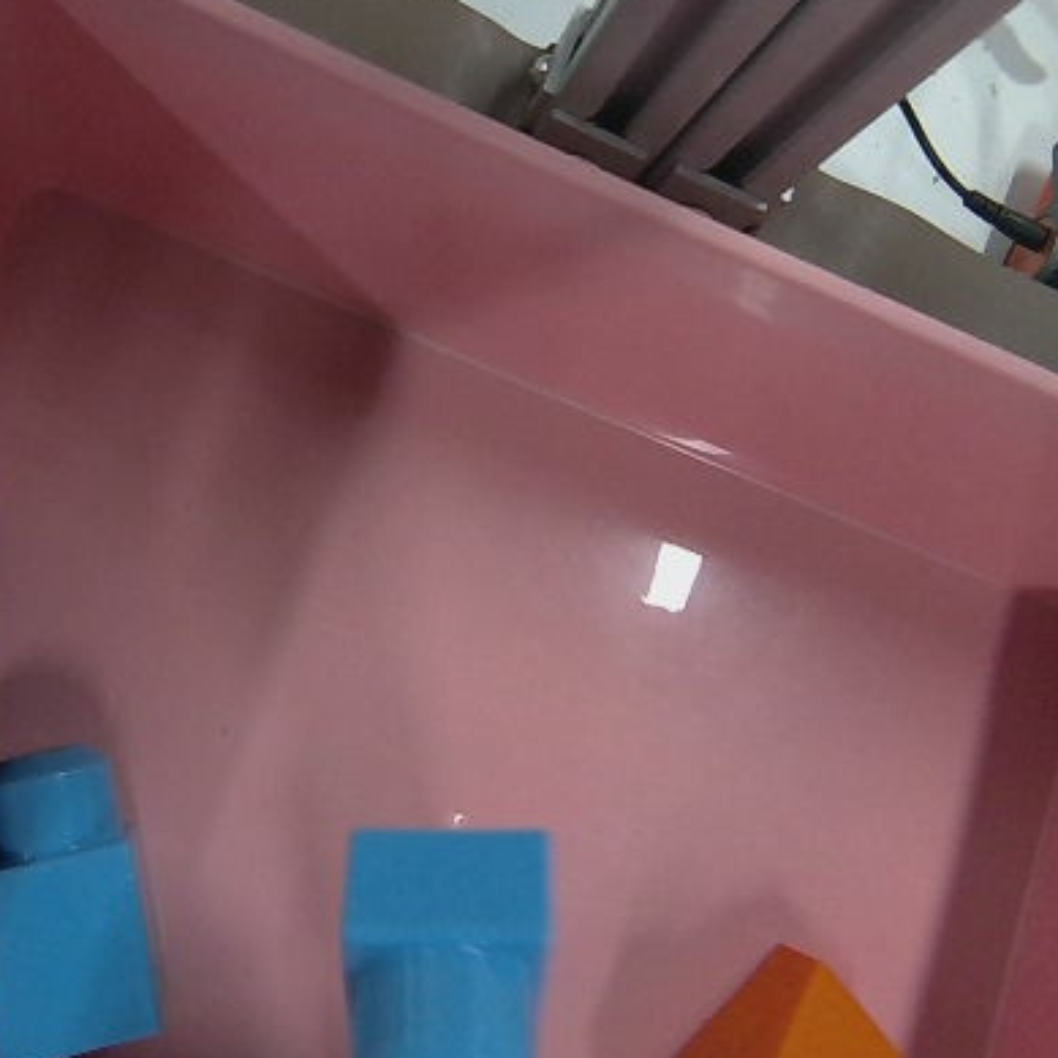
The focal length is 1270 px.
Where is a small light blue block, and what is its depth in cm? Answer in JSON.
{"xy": [447, 928], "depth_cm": 16.1}
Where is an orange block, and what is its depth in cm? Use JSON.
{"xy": [792, 1024], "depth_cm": 27.9}
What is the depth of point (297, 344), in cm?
31.1
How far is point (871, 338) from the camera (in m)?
0.24
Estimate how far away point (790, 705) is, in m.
0.32
